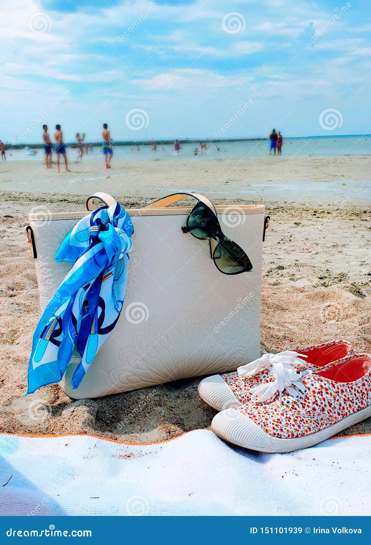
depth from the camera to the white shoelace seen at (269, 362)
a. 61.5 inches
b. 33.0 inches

b.

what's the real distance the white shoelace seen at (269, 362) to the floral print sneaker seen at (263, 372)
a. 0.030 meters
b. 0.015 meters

a.

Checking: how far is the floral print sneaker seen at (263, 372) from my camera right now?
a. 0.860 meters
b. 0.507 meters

a.

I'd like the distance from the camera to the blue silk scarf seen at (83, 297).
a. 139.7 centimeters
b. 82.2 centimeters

b.

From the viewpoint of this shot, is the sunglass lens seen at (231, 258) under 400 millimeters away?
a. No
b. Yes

a.

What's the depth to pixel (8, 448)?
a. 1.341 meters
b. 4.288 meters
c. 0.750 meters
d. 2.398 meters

c.

